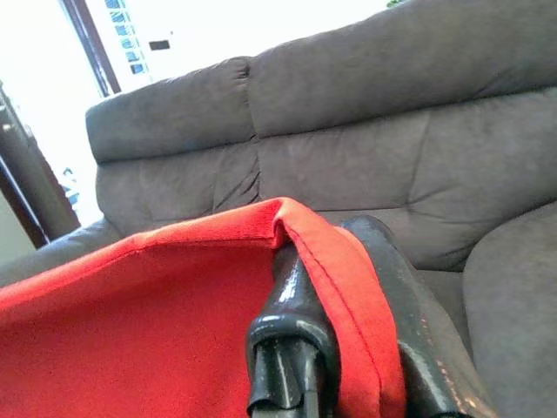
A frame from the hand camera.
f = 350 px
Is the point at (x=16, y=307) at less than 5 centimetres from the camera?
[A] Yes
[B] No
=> [B] No
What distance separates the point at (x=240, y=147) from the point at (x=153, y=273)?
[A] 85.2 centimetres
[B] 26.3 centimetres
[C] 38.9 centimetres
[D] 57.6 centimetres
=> [A] 85.2 centimetres
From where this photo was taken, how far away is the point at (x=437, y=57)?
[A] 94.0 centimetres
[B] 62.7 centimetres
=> [B] 62.7 centimetres
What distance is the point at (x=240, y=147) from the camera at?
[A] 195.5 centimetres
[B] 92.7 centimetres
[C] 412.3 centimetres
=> [B] 92.7 centimetres
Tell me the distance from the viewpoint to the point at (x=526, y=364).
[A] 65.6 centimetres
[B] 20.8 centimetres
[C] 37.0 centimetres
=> [C] 37.0 centimetres
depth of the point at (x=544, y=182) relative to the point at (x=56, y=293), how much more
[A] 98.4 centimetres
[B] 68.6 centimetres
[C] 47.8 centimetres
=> [C] 47.8 centimetres
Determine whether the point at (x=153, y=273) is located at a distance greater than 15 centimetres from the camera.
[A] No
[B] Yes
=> [A] No
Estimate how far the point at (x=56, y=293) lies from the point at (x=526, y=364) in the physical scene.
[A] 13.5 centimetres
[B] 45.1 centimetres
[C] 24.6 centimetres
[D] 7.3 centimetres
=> [B] 45.1 centimetres
